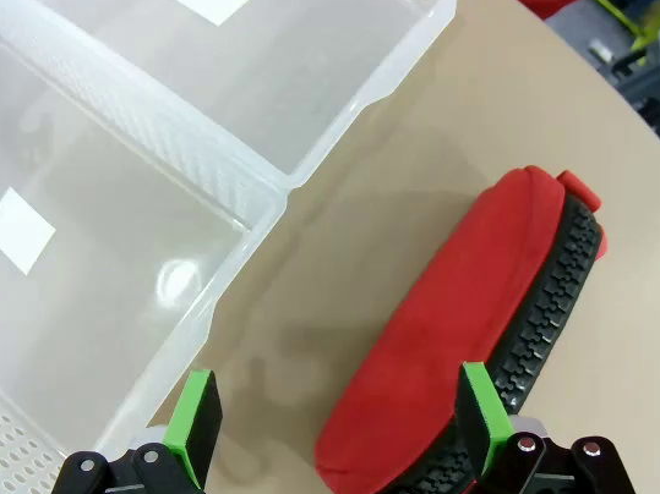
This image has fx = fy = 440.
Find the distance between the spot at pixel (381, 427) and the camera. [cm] 19.5
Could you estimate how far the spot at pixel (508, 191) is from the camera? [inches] 9.0
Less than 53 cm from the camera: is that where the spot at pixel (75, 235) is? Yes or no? yes
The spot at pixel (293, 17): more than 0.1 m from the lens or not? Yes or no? yes
